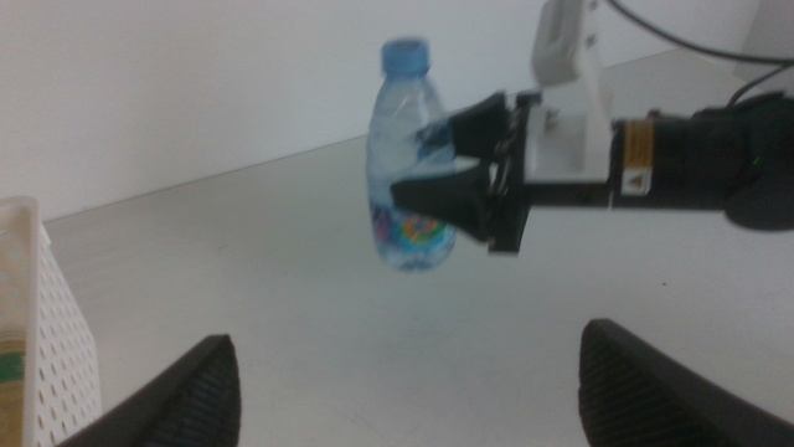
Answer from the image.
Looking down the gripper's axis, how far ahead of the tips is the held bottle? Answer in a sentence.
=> The forward distance from the fingertips along the approach axis to the held bottle is 273 mm.
